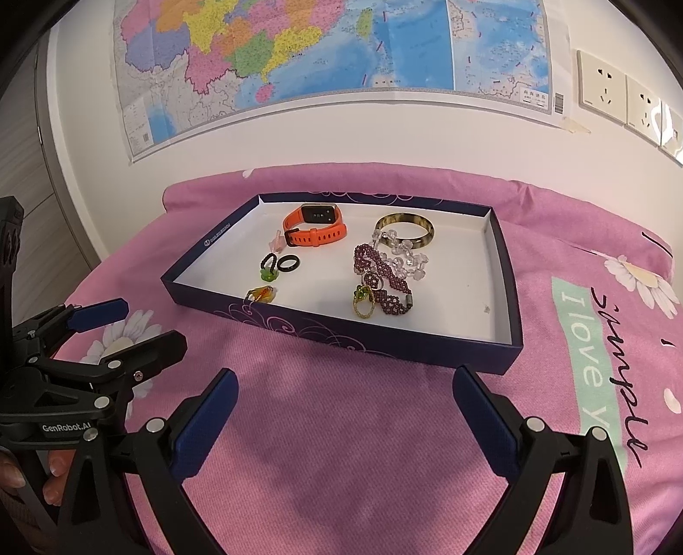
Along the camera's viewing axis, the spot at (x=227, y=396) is 9.2 cm out.
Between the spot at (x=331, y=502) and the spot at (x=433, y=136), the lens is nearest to the spot at (x=331, y=502).
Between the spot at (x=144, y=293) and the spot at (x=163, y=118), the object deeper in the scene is the spot at (x=163, y=118).
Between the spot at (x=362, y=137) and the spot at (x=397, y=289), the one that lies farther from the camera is the spot at (x=362, y=137).
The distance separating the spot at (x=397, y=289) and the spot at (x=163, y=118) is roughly 60.5 cm.
